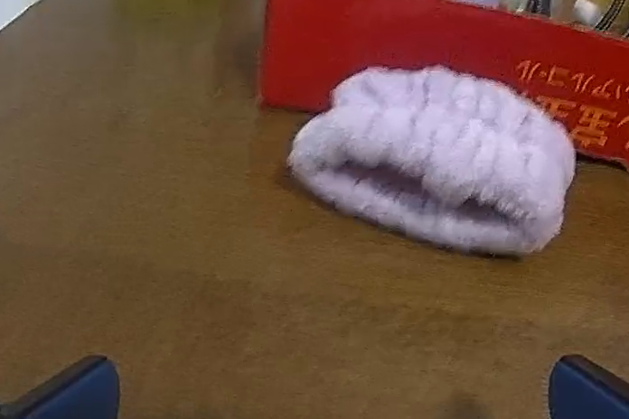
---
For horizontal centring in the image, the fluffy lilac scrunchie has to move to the left.
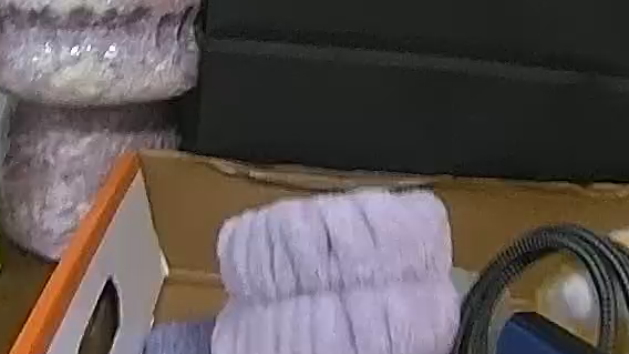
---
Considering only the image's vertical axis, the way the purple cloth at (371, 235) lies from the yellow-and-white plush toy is up.
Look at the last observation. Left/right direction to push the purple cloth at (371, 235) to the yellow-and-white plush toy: right.
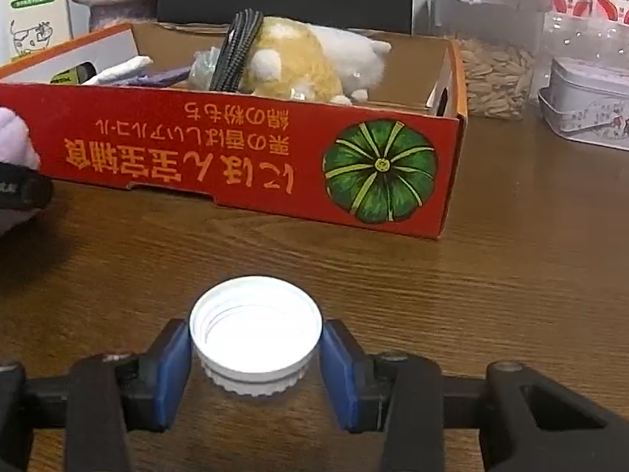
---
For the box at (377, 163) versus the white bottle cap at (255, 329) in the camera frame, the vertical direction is up.
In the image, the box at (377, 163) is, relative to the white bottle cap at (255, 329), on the right.
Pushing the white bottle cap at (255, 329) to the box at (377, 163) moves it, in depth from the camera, farther
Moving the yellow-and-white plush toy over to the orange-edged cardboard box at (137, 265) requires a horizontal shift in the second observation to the left.
